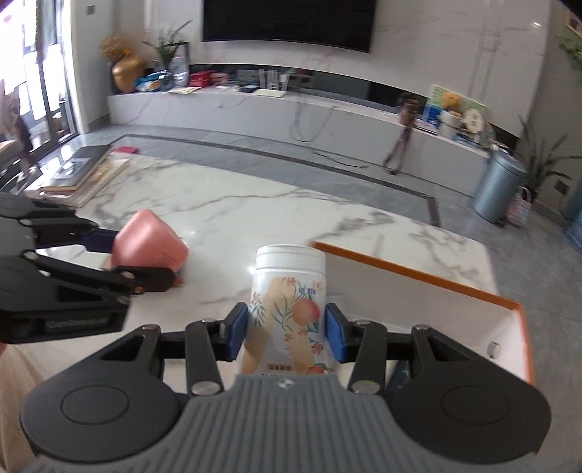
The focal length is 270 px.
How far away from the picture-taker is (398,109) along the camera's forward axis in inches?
61.74

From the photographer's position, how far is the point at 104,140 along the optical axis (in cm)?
183.4

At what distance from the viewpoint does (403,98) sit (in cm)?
151.9

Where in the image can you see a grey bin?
(500, 189)

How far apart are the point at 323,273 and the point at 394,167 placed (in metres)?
1.672

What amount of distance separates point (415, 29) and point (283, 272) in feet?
6.099

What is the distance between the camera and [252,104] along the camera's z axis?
1.638 meters

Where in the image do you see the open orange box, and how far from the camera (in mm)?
(418, 275), 285 mm

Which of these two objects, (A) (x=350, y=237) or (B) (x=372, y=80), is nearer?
(A) (x=350, y=237)

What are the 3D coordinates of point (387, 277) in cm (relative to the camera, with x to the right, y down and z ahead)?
(11.7, 3.7, 30.2)

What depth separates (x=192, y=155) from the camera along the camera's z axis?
1.586 m

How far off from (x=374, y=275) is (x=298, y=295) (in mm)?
200

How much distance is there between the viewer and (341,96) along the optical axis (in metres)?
1.644

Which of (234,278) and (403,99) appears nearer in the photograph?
(234,278)

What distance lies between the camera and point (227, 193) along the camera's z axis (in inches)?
22.49

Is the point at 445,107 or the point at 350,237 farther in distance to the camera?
the point at 445,107

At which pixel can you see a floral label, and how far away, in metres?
[287, 298], 0.132 metres

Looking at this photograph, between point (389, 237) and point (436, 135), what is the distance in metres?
1.317

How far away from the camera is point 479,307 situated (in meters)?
0.279

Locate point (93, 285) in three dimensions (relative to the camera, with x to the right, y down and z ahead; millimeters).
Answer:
(-103, 21, 117)
